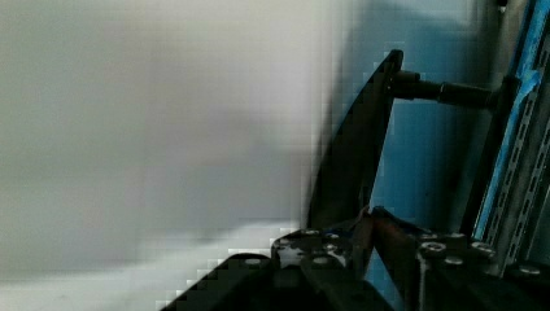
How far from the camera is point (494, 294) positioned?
0.085 metres

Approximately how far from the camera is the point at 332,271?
3.74 inches

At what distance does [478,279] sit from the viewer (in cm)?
9.7

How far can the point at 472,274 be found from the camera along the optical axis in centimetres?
10.3

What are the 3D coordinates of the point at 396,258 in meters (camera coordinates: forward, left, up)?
(0.152, -0.043, -0.041)

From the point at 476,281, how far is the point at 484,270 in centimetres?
1.4

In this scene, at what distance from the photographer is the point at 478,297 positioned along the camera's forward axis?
90 millimetres

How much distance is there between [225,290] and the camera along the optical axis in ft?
0.308

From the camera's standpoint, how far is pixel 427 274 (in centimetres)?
12.1

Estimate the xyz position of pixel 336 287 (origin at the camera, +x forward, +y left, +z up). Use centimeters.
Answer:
(8.6, -1.2, -2.9)

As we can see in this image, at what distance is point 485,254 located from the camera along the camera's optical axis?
11.6cm

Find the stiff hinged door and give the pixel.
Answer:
(420,161)
